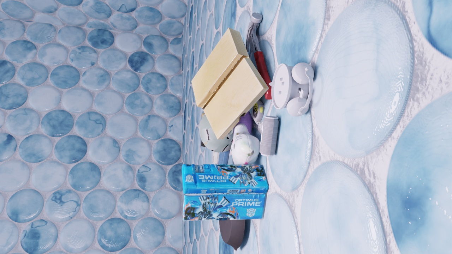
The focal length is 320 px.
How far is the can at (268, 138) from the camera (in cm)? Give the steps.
Edge pixels: (270, 115), (267, 156)
Physical size ≈ 11.1 cm
Size in pixels = √((270 − 267)² + (156 − 115)²) = 41 px
Distance from the camera = focal length × physical size ÷ size in pixels = 320 × 11.1 ÷ 41 = 86.6 cm
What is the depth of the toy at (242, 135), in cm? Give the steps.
Edge pixels: (248, 112), (244, 164)
Physical size ≈ 17.2 cm
Size in pixels = √((248 − 244)² + (164 − 112)²) = 52 px
Distance from the camera = focal length × physical size ÷ size in pixels = 320 × 17.2 ÷ 52 = 105.8 cm
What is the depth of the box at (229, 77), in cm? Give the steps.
Edge pixels: (231, 29), (218, 138)
Physical size ≈ 34.8 cm
Size in pixels = √((231 − 218)² + (138 − 29)²) = 110 px
Distance from the camera = focal length × physical size ÷ size in pixels = 320 × 34.8 ÷ 110 = 101.2 cm
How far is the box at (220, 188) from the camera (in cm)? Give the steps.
Edge pixels: (183, 190), (267, 190)
Physical size ≈ 24.2 cm
Size in pixels = 267 − 183 = 84 px
Distance from the camera = focal length × physical size ÷ size in pixels = 320 × 24.2 ÷ 84 = 92.2 cm
